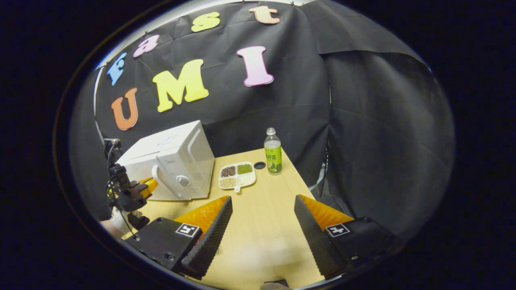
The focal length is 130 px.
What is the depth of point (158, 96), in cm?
54.7
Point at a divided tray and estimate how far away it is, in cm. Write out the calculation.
Position in the image: (236, 175)
Opposite edges: (218, 182), (255, 173)
Apparent size = √((255 − 218)² + (182 − 173)²) = 38 px
Actual size ≈ 16.0 cm
Distance from the camera = focal length × actual size ÷ apparent size = 130 × 16.0 ÷ 38 = 54.7 cm
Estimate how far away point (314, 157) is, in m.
0.906
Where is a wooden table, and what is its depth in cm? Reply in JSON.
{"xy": [265, 226], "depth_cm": 30.6}
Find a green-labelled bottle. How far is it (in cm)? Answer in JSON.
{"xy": [273, 157], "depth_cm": 45.3}
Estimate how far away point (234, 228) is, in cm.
30.6
